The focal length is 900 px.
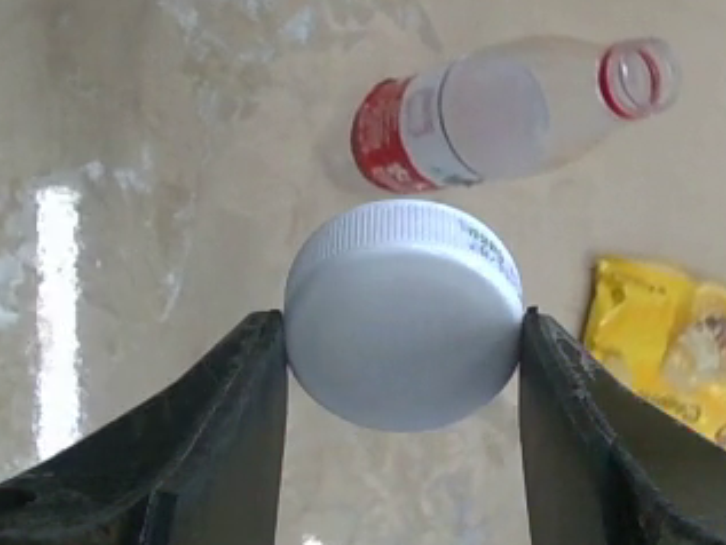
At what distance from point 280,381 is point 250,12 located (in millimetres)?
404

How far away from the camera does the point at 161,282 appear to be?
473 mm

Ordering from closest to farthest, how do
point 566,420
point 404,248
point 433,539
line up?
1. point 566,420
2. point 404,248
3. point 433,539

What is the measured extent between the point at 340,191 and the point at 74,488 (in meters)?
0.452

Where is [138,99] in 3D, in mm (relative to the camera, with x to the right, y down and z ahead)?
(-116, -90, 469)

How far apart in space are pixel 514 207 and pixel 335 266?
0.469 metres

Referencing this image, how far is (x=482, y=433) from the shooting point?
22.53 inches

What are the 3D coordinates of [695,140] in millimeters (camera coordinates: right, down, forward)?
(258, -102, 681)

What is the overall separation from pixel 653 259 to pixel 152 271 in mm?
370

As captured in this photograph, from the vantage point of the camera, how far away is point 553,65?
0.359 m

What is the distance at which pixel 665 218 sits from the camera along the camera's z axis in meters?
0.662

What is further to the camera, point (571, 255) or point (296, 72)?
point (571, 255)

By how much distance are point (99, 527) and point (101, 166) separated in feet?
1.369

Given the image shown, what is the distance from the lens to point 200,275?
0.484 m

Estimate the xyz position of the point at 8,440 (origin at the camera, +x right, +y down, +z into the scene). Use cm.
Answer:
(-16.7, 7.9, 43.6)

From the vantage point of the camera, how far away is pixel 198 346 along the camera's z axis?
1.584 ft

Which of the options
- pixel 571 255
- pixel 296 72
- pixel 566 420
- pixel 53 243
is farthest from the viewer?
pixel 571 255

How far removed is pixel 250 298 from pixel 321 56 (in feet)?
0.482

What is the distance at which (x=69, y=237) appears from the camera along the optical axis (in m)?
0.451

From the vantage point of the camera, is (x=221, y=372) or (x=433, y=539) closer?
(x=221, y=372)

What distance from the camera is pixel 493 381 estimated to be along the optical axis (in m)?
0.143

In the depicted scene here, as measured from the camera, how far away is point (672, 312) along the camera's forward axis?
63.5 cm

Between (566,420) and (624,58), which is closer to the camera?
(566,420)
